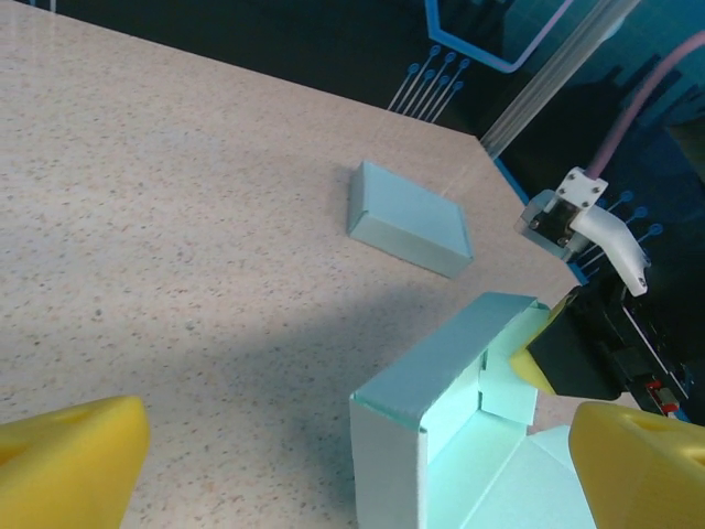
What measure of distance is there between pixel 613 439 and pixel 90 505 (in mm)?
96

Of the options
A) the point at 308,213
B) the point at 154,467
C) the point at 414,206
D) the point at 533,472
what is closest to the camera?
the point at 154,467

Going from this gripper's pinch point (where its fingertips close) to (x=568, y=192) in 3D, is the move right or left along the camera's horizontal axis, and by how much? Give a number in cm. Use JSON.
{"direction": "right", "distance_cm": 11.8}

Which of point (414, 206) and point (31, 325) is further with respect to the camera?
point (414, 206)

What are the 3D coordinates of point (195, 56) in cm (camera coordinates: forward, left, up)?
(57.8, 21.3, 28.1)

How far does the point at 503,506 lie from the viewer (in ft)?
0.888

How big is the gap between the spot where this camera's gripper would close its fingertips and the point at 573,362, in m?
0.213

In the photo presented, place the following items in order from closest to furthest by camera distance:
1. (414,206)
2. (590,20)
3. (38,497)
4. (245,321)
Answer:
(38,497) → (245,321) → (414,206) → (590,20)

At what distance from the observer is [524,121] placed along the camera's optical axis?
2.853ft

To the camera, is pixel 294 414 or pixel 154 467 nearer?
pixel 154 467

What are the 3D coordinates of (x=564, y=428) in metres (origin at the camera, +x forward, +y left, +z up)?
(0.331, -0.165, -0.128)

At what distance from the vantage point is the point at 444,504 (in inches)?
10.60

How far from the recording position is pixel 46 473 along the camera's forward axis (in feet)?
0.214

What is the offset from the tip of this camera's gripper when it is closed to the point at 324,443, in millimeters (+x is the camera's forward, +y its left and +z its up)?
(237, 23, -104)

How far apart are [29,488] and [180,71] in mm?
578

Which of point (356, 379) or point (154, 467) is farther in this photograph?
point (356, 379)

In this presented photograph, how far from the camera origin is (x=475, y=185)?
29.88 inches

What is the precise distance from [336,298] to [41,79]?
36.2cm

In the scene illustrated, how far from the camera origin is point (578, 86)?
791 millimetres

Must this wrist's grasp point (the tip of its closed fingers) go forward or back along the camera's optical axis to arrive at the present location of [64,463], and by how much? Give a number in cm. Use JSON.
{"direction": "back", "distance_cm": 2.4}

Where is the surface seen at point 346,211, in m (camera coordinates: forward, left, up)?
(0.528, 0.007, 0.065)

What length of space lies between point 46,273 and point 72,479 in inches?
11.61

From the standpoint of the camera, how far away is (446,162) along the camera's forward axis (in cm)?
76.1

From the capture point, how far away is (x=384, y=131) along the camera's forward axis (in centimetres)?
71.5

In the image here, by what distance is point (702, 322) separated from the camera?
211 mm

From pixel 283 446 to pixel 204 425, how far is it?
0.059 metres

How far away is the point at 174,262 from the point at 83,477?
311 mm
